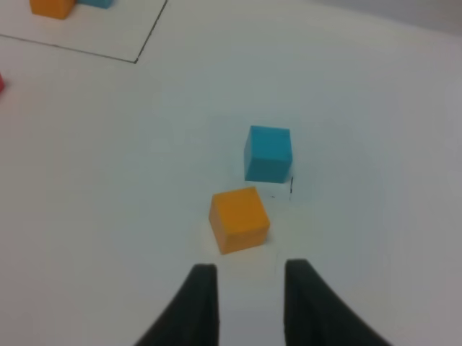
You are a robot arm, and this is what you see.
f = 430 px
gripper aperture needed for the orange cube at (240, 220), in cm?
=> The real width of the orange cube at (240, 220) is roughly 5.0 centimeters.
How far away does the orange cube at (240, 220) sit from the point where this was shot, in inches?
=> The orange cube at (240, 220) is at a depth of 14.5 inches.
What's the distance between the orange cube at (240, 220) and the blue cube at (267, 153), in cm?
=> The vector from the orange cube at (240, 220) to the blue cube at (267, 153) has a length of 8.1 centimeters.
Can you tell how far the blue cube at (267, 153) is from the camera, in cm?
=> From the viewpoint of this photo, the blue cube at (267, 153) is 41.5 centimeters away.
